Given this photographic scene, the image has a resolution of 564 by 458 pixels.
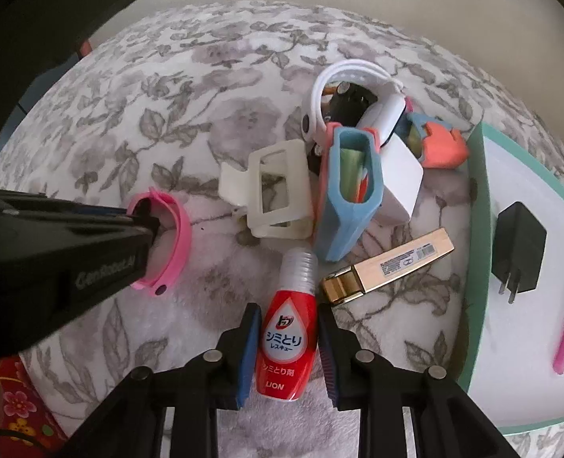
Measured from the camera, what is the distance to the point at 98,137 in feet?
0.64

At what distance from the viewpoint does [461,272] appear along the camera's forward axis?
0.13 meters

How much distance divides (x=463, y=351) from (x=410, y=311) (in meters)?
0.04

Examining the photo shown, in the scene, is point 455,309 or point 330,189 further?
point 455,309

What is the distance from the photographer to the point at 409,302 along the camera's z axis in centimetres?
12.3

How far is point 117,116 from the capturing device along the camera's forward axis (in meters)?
0.21

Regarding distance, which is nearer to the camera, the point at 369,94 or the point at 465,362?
the point at 465,362

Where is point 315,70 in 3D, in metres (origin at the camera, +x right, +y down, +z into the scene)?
(0.034, -0.163, 0.211)

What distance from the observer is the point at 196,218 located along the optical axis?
14.9cm

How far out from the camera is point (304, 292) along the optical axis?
0.11 meters

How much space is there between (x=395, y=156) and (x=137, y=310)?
179mm

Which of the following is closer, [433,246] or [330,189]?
[330,189]

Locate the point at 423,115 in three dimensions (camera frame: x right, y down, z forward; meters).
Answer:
(0.098, -0.082, 0.137)

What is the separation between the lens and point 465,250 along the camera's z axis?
0.13 metres

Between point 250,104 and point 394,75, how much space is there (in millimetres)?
161

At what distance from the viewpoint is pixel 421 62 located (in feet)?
0.75

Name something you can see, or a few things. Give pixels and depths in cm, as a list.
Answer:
- blue silicone sleeve (346, 201): 7.8 cm
- pink wristband (178, 240): 12.7 cm
- teal-rimmed white tray (475, 244): 12.3 cm
- gold bar-shaped case (392, 266): 11.2 cm
- red bottle (287, 340): 9.8 cm
- floral-patterned plush cloth (186, 98): 20.3 cm

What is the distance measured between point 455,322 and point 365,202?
110 millimetres
